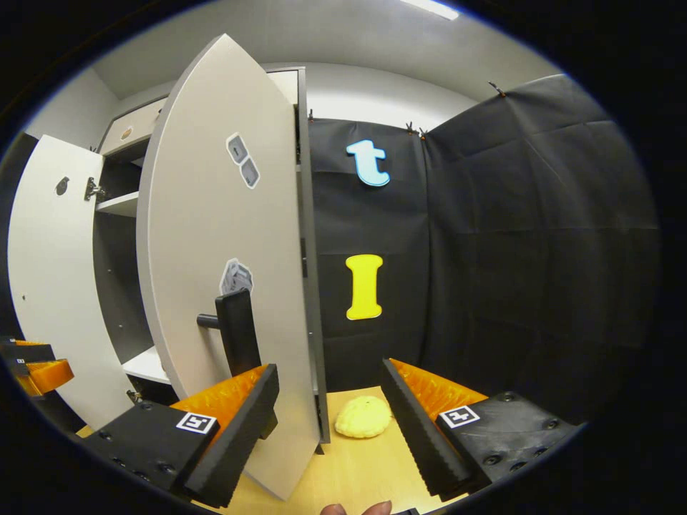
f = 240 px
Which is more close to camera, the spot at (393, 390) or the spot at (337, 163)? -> The spot at (393, 390).
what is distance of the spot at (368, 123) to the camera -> 1094 mm.
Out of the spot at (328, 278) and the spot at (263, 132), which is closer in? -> The spot at (263, 132).
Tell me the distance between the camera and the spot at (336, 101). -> 1071 mm.
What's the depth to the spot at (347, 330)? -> 1033 mm.
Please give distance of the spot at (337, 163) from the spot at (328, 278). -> 628 mm.
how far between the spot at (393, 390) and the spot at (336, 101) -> 1498 mm.
